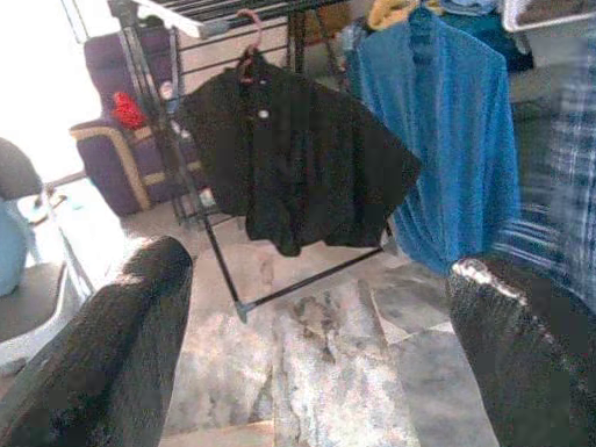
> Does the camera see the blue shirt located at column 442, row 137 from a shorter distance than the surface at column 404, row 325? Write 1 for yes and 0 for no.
1
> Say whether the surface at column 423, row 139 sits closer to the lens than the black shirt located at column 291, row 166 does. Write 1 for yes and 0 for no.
0
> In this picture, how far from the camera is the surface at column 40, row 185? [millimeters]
Approximately 1027 millimeters.
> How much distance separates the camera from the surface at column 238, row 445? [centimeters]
The camera is 100.1 centimeters from the surface at column 238, row 445.
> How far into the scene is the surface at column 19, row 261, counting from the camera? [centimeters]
Around 99.1 centimeters.
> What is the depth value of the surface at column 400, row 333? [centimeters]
Estimated at 119.7 centimeters.
